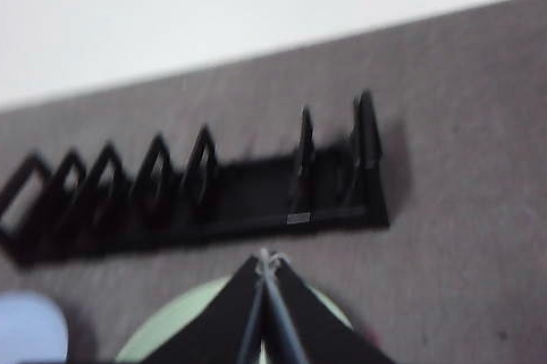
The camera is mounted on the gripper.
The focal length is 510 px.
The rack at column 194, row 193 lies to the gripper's left.
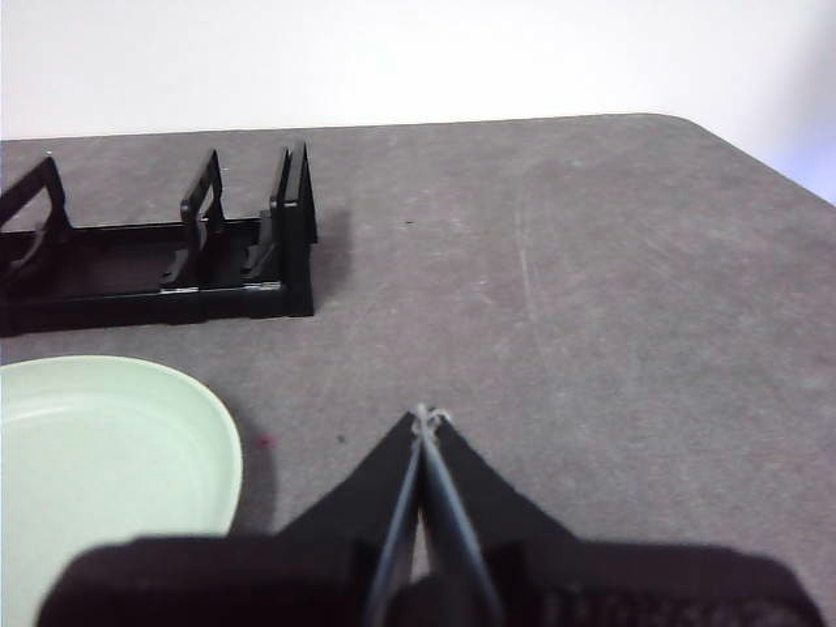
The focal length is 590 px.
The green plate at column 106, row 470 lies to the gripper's left.
